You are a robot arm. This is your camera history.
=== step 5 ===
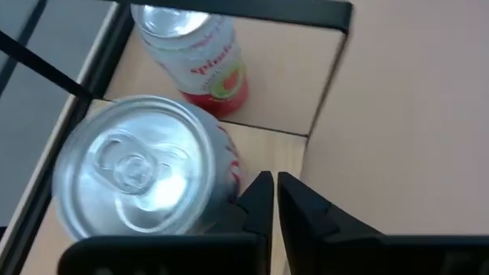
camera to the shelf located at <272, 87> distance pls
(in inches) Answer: Looks like 11 in.
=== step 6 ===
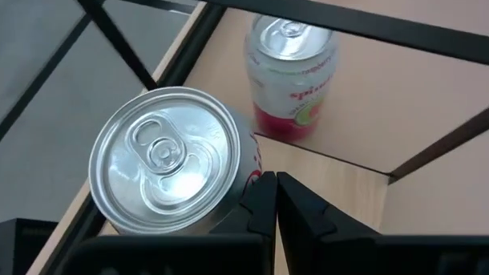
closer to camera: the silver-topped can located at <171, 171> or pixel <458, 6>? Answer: The silver-topped can located at <171, 171> is nearer the lens.
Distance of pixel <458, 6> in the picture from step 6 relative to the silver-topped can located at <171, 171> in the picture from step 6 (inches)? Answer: I get 15 in.
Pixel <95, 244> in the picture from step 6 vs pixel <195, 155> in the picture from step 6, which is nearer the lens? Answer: Closer: pixel <95, 244> in the picture from step 6
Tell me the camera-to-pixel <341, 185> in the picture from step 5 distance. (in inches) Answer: 9 in from the camera.
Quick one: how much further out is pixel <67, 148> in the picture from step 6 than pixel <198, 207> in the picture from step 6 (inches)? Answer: Around 44 in deeper.
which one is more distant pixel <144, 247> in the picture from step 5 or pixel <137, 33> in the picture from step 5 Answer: Farther: pixel <137, 33> in the picture from step 5
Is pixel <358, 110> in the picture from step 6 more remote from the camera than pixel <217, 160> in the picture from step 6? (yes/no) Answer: yes
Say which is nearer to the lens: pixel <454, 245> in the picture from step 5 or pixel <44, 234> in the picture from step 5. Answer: Pixel <454, 245> in the picture from step 5 is closer.
